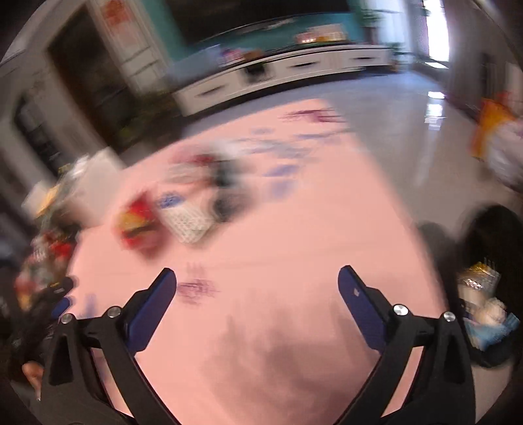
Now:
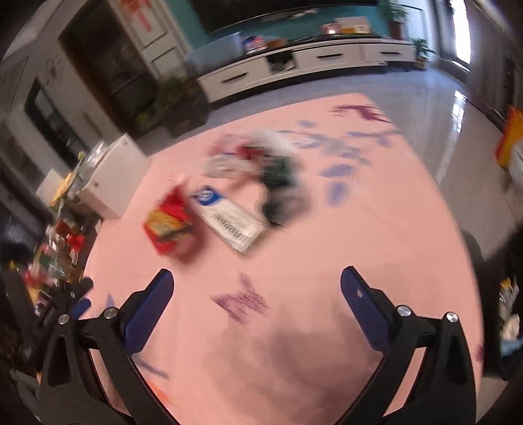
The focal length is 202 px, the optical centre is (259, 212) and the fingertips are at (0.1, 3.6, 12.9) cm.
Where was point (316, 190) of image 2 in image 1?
[262, 188]
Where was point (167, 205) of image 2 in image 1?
[136, 207]
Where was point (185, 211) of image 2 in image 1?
[151, 212]
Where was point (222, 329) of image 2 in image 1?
[180, 313]
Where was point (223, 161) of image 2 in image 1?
[184, 168]
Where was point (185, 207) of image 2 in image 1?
[149, 208]
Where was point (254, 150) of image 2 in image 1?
[207, 157]
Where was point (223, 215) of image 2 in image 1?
[182, 215]
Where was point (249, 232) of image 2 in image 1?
[201, 227]
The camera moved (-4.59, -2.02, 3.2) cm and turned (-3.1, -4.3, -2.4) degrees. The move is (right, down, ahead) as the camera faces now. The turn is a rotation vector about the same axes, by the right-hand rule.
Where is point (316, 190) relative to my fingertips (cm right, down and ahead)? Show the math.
Same point in image 1: (262, 188)
Lens distortion: too large to triangulate
Estimated depth ≈ 25.3 cm
Right of the camera ≈ 7.4 cm
Down from the camera ≈ -2.9 cm
Offset = (right, down, depth) - fingertips = (7.4, -2.9, 25.3) - (0.1, 3.6, 12.9) = (7.3, -6.5, 12.4) cm
Is that point where the fingertips would close? no
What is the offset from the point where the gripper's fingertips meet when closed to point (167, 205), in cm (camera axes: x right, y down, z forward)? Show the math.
Same point in image 1: (136, 207)
Lens distortion: too large to triangulate
Estimated depth ≈ 22.4 cm
Right of the camera ≈ -11.1 cm
Down from the camera ≈ -0.8 cm
Offset = (right, down, depth) - fingertips = (-11.1, -0.8, 22.4) - (0.1, 3.6, 12.9) = (-11.2, -4.4, 9.5) cm
Is that point where the fingertips would close? no
